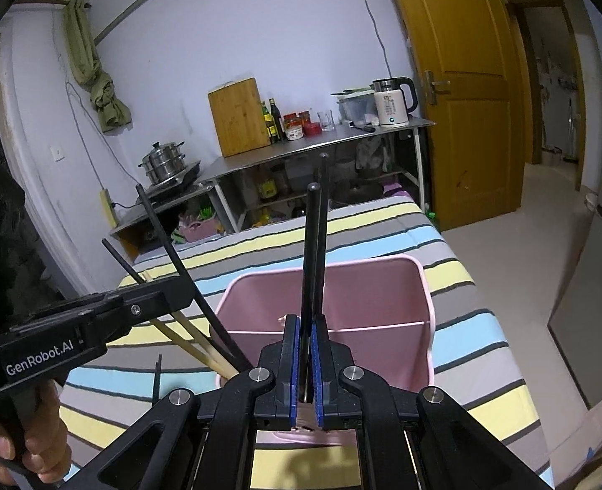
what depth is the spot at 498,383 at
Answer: About 17.0 cm.
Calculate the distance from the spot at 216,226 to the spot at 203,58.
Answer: About 107.2 cm.
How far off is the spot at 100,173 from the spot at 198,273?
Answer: About 130.4 cm.
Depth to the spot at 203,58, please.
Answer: About 119.0 cm.
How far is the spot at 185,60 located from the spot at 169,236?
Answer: About 112.9 cm.
